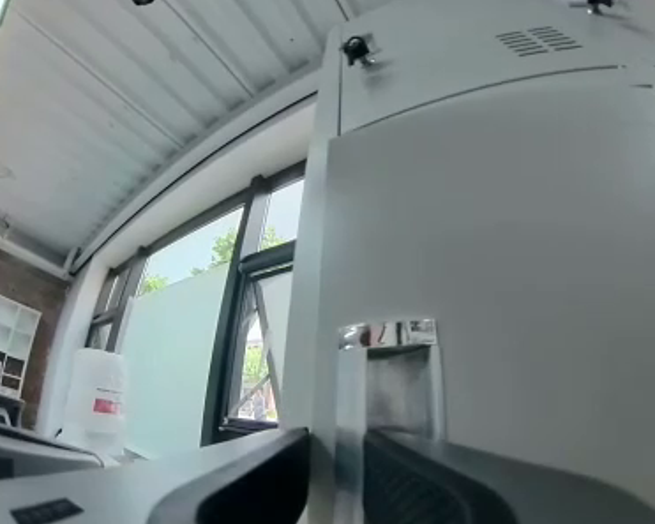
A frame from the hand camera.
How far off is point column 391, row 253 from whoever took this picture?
~13.6cm.
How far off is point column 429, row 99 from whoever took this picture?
~19.6cm.
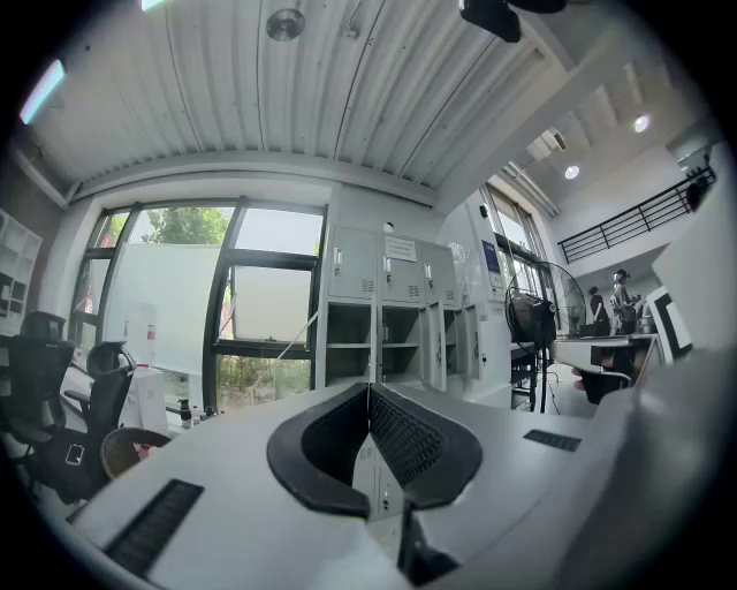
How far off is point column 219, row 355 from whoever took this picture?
~127.2cm.
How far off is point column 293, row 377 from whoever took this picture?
~147.7cm.
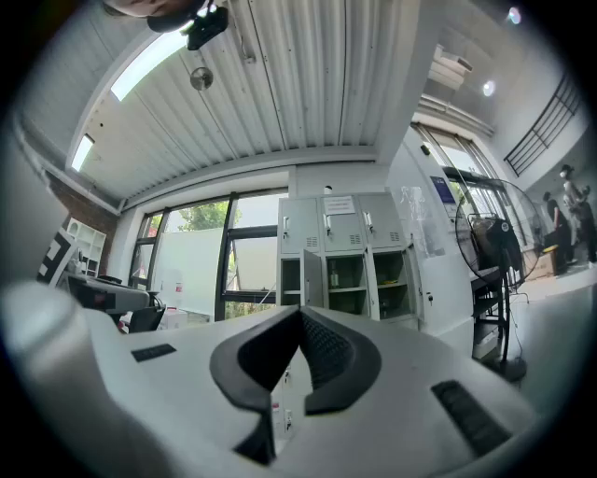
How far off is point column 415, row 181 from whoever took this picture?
~149.3cm.
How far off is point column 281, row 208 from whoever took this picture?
~105.7cm.
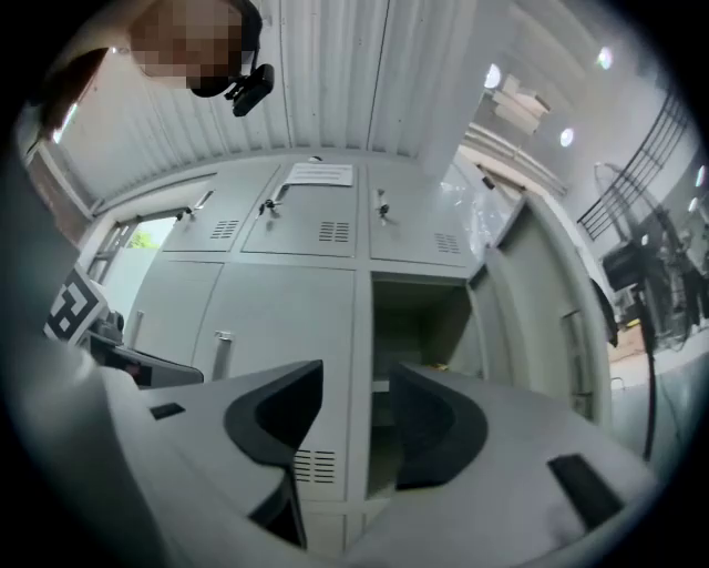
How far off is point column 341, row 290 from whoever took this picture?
~31.1cm.
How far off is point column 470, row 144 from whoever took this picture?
~247.7cm.
